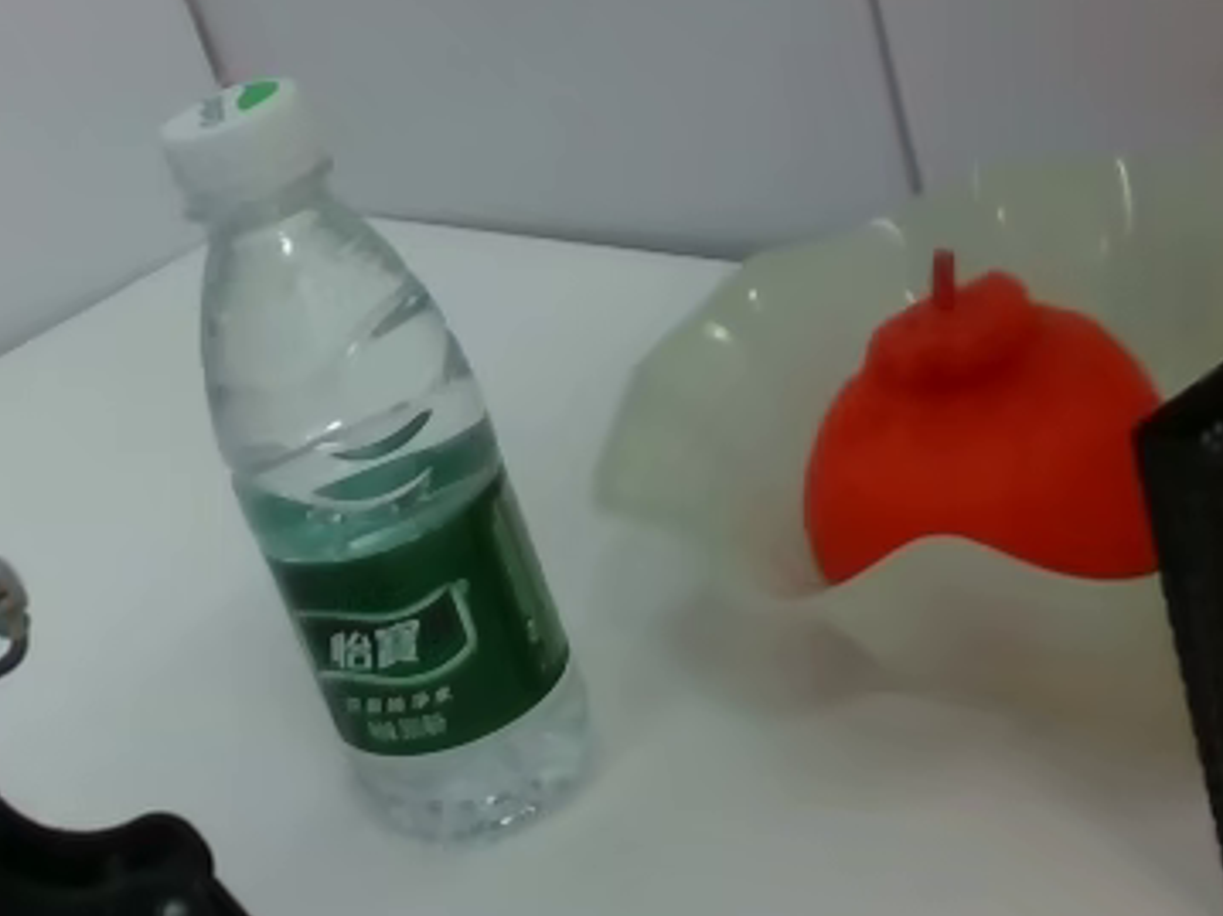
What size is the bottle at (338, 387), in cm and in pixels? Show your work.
Actual size ≈ 17.9 cm
Edges: (233, 88), (496, 833)
Size in pixels = √((496 − 233)² + (833 − 88)²) = 790 px
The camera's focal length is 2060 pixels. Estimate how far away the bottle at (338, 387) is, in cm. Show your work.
Depth = focal length × actual size / size in pixels = 2060 × 17.9 / 790 = 46.7 cm
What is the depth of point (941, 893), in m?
0.412
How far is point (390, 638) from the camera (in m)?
0.453
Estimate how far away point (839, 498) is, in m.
0.481
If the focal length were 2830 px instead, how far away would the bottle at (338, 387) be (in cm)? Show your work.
Depth = focal length × actual size / size in pixels = 2830 × 17.9 / 790 = 64.1 cm
